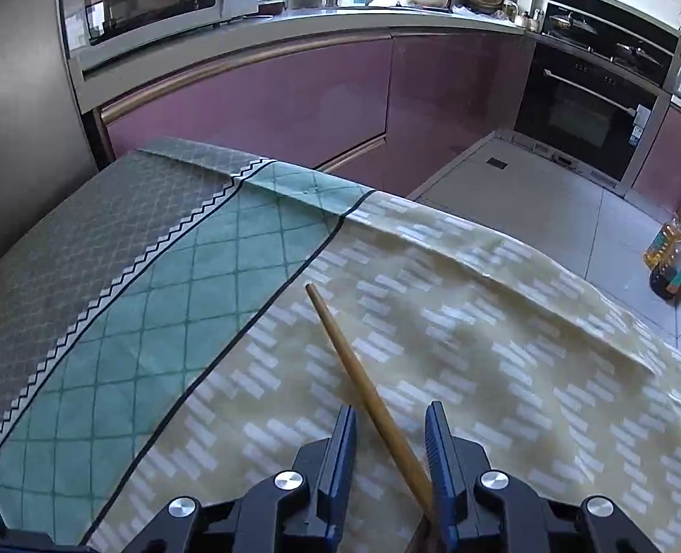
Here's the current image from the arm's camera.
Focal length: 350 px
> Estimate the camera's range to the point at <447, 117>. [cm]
130.9 cm
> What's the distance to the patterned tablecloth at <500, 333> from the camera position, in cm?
14.1 cm
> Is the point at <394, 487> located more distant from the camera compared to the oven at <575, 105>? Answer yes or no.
no
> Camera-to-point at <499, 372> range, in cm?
12.9 cm
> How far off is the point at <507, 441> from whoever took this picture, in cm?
11.1 cm
